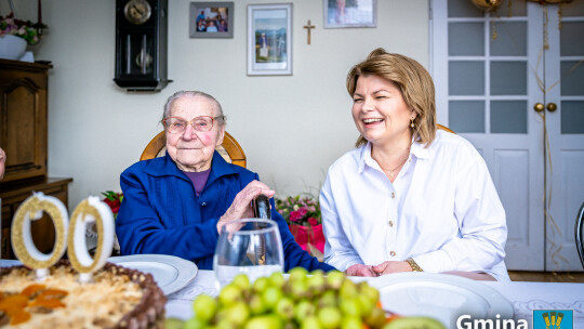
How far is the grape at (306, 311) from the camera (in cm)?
48.8
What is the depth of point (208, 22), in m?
3.322
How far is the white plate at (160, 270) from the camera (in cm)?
95.8
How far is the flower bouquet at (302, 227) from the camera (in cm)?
254.9
